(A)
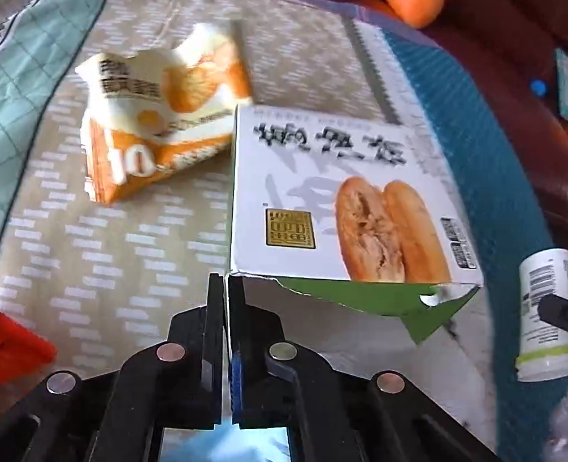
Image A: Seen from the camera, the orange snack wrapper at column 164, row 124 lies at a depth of 182 millimetres.
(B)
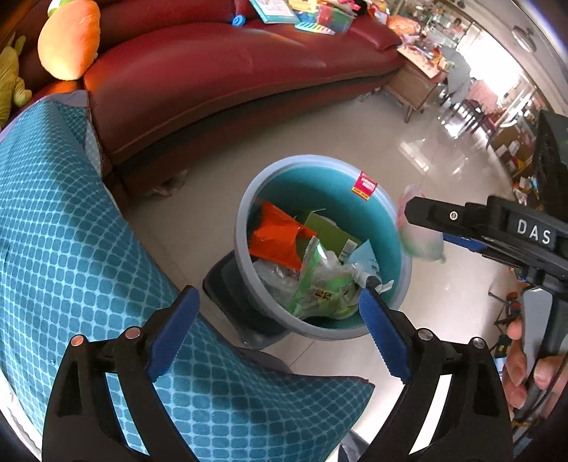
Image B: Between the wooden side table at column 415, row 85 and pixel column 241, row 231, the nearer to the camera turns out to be pixel column 241, row 231.
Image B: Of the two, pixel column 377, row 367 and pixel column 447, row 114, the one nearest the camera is pixel column 377, row 367.
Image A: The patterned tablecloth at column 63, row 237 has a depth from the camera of 162 millimetres.
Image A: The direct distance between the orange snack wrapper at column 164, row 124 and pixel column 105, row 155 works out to 38 millimetres.
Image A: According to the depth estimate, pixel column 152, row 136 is 174 millimetres from the camera.
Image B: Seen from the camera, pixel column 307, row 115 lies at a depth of 1004 millimetres.
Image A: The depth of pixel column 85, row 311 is 152 millimetres.
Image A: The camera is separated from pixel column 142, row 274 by 173 millimetres.
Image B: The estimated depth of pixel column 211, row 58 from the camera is 384 millimetres.
